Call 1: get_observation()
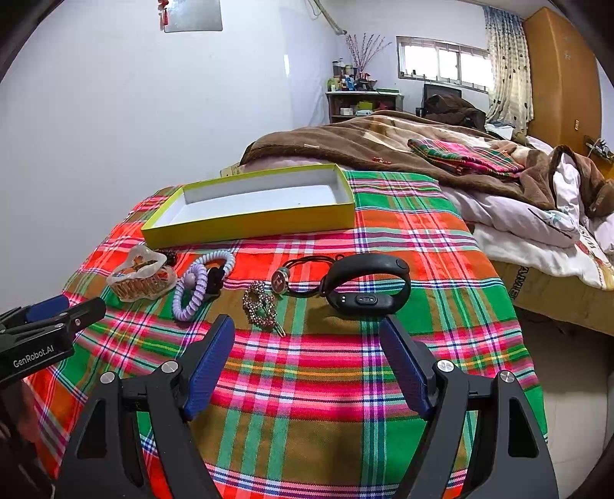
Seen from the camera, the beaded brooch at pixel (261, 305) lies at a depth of 19 cm.
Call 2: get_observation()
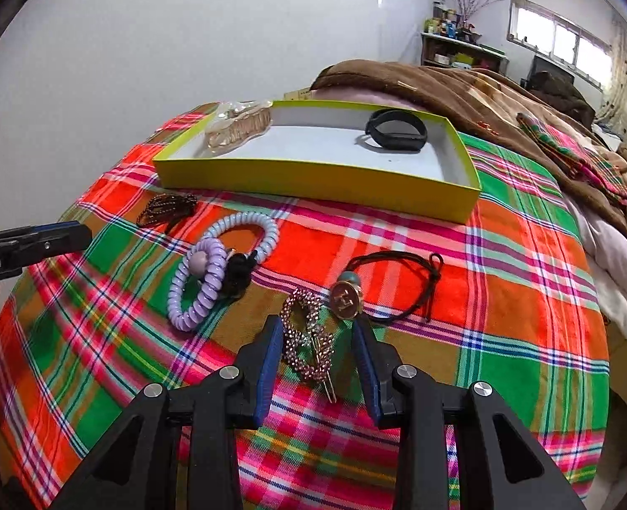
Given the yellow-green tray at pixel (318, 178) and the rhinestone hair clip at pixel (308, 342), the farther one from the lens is the yellow-green tray.
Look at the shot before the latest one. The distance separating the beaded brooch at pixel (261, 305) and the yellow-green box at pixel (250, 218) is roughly 11 cm.
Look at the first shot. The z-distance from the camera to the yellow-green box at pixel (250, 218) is 25 cm.
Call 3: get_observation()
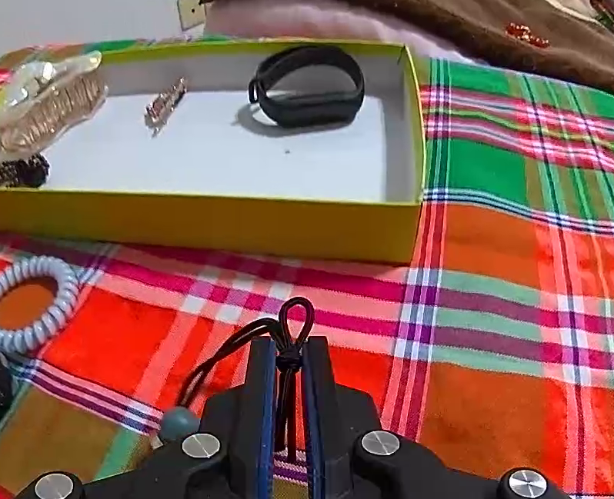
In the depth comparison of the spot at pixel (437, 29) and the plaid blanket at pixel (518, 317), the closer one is the plaid blanket at pixel (518, 317).
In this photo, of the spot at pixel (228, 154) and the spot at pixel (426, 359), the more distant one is the spot at pixel (228, 154).
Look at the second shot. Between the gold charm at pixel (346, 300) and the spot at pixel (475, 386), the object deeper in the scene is the gold charm at pixel (346, 300).
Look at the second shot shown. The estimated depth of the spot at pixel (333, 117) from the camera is 27 cm.
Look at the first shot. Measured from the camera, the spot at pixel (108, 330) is 17 cm away.
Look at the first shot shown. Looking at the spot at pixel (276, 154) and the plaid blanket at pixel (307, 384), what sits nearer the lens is the plaid blanket at pixel (307, 384).
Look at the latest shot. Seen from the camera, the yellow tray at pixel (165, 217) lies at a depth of 19 cm.
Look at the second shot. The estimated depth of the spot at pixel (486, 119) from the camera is 42 cm.
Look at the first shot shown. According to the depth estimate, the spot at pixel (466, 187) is 44 cm from the camera.
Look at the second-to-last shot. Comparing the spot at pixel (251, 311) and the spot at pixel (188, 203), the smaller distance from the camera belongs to the spot at pixel (251, 311).
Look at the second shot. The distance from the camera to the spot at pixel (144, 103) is 65 cm.
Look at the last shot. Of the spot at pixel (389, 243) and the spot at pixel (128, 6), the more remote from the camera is the spot at pixel (128, 6).
